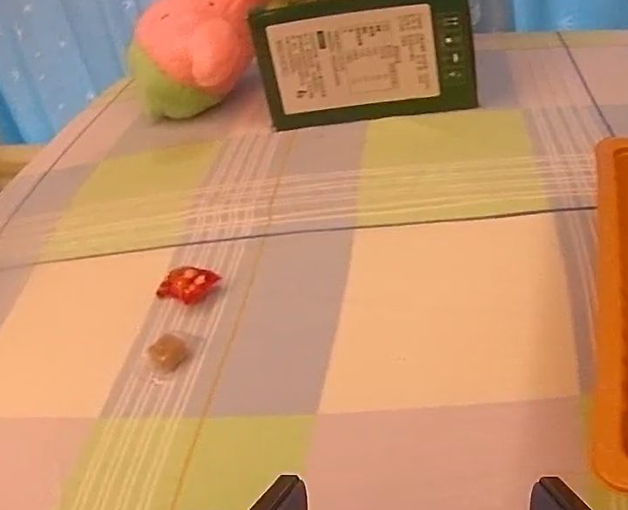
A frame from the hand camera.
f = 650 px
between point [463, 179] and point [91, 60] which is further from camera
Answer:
point [91, 60]
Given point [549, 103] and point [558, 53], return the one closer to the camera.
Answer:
point [549, 103]
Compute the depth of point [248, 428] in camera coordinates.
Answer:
0.370 metres
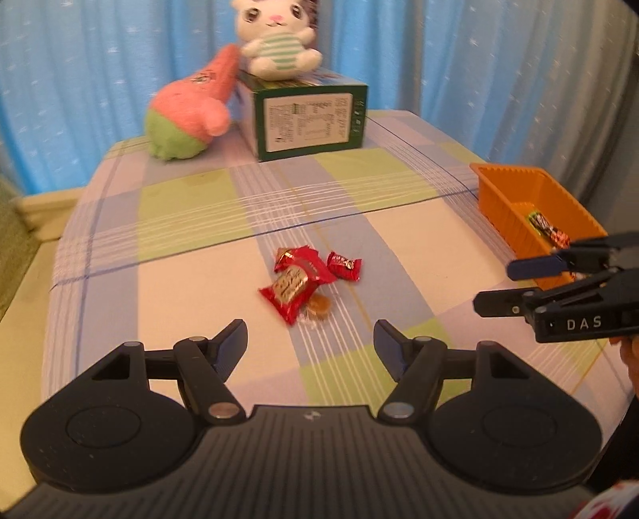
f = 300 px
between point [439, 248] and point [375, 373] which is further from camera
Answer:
point [439, 248]
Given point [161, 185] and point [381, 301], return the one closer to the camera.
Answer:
point [381, 301]
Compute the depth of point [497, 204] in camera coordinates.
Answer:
0.366 metres
